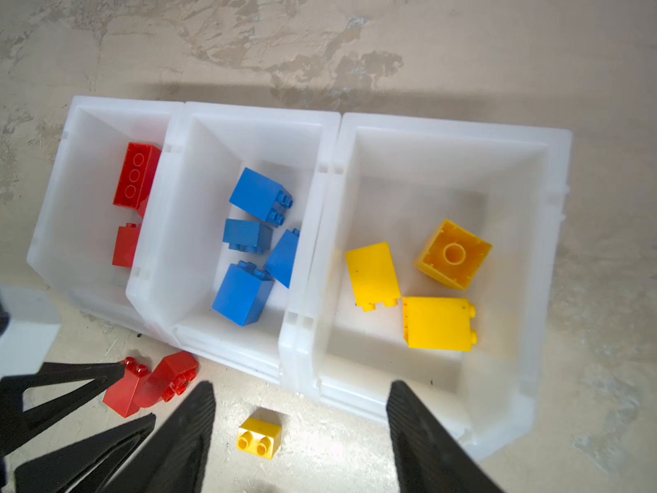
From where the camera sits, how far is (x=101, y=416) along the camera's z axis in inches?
10.56

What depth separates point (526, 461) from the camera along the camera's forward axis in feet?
0.684

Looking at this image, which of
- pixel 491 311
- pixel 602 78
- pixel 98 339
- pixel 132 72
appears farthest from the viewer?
pixel 132 72

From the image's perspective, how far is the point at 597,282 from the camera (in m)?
0.214

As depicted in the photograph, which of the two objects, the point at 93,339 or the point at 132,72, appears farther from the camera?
the point at 132,72

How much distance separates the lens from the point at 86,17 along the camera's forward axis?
1.131ft

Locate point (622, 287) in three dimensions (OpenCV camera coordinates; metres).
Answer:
(0.199, 0.026, 0.211)

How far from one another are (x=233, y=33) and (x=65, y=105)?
250 millimetres

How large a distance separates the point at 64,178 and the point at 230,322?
0.191m

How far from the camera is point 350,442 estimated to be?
8.99 inches

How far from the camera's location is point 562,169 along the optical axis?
0.153 meters

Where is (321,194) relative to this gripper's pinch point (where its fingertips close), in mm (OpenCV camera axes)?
(5, -79, 77)

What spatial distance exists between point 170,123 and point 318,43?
0.550ft

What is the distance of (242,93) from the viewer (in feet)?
0.931

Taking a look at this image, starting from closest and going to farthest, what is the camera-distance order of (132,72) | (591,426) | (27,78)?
(591,426), (132,72), (27,78)

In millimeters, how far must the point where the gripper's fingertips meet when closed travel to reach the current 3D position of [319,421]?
165

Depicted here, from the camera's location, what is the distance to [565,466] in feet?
0.672

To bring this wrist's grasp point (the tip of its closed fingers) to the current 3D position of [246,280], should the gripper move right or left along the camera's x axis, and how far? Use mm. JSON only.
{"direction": "left", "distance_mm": 57}

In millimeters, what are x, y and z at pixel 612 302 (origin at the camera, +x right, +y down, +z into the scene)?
(193, 36, 211)

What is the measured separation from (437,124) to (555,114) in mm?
134

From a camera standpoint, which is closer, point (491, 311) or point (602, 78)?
point (491, 311)

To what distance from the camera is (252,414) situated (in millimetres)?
244

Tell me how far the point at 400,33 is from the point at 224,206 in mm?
222

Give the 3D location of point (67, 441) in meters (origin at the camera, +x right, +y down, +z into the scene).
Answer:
(-0.279, 0.194, 0.272)

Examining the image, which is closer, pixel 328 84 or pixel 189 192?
pixel 189 192

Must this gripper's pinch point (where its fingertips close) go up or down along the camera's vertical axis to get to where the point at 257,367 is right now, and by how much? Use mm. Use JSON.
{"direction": "down", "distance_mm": 37}

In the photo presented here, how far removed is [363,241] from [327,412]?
0.137 m
